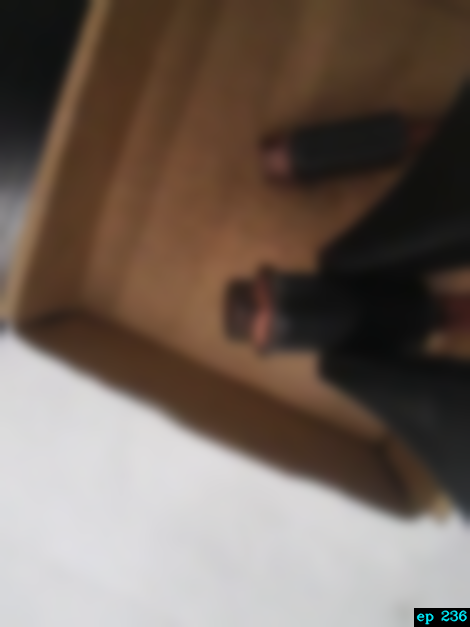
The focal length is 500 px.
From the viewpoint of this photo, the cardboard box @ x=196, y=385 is 0.191 m away.
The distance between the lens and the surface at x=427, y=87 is 0.178 m.
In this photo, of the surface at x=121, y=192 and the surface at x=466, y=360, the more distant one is the surface at x=121, y=192.
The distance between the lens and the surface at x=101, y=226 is 0.198 m.
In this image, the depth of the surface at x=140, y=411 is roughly 0.212 m.
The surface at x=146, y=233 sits 0.198 m from the camera.
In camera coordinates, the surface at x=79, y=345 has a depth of 0.182 m.
